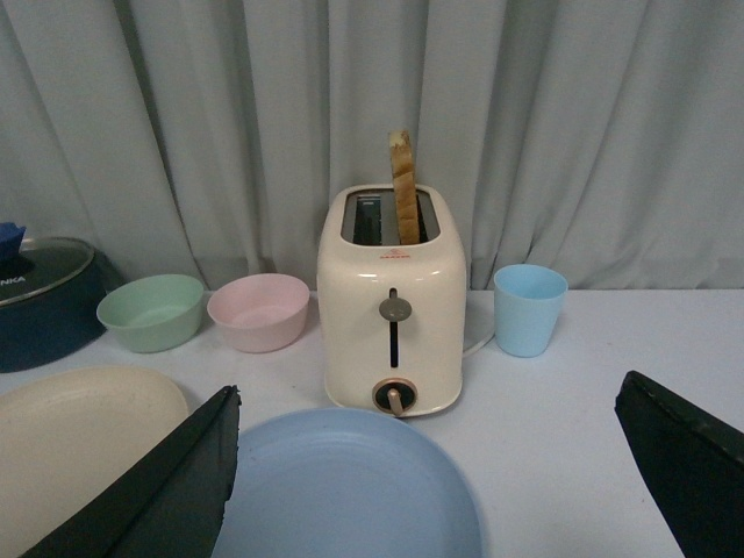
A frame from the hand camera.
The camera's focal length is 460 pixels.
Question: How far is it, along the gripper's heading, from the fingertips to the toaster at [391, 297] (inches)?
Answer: 9

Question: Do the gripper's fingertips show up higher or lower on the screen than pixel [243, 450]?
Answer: higher

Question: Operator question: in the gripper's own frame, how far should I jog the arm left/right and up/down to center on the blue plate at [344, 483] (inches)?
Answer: 1 to the left, 10 down

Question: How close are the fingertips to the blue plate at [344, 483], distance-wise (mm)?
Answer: 305

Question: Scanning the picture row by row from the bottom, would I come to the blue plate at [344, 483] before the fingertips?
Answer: yes

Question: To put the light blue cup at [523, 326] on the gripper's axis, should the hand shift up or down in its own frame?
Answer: down

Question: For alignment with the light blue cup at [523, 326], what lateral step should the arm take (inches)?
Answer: 6 to the right

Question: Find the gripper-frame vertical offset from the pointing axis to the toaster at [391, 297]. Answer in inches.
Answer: 5 down

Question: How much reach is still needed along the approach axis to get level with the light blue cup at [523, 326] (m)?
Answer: 0.32

